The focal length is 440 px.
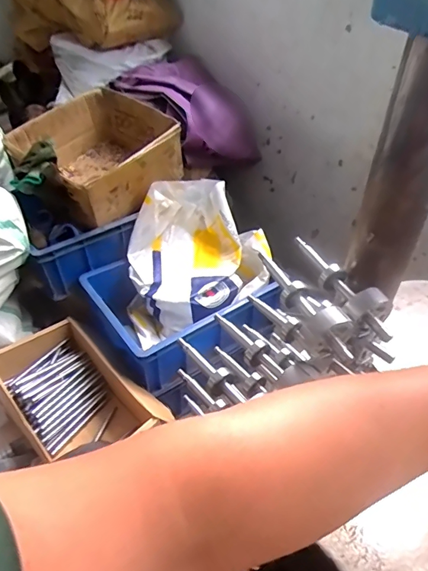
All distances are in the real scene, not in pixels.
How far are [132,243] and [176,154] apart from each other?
9.11 inches

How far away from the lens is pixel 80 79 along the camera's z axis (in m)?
1.36

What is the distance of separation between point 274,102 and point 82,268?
72.6cm

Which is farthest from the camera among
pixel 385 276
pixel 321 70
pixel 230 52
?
pixel 230 52

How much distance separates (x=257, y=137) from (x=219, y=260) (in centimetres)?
49.1

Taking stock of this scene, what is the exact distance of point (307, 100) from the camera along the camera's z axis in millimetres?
1182

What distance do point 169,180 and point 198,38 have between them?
25.31 inches

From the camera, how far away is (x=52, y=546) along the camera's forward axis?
0.19m

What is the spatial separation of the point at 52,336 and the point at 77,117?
1.742 ft

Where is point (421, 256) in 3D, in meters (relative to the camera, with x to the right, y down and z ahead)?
(0.513, -0.071, 1.080)

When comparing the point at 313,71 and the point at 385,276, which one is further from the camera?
the point at 313,71

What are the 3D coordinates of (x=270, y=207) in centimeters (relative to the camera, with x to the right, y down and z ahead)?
(18.3, -25.4, 142.8)

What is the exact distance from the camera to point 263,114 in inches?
51.51

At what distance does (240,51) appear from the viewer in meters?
1.35

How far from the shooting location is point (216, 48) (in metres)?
1.40

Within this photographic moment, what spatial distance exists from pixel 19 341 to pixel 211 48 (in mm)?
1068

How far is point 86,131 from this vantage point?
1.13m

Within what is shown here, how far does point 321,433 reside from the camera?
0.24 meters

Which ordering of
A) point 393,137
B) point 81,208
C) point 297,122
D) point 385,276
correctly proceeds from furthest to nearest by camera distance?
point 297,122, point 81,208, point 385,276, point 393,137

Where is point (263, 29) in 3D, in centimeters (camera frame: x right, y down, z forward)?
(14.0, -71.8, 124.4)

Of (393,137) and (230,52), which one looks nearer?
(393,137)

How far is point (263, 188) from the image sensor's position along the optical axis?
140.9 centimetres

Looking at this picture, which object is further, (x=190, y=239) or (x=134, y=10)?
(x=134, y=10)
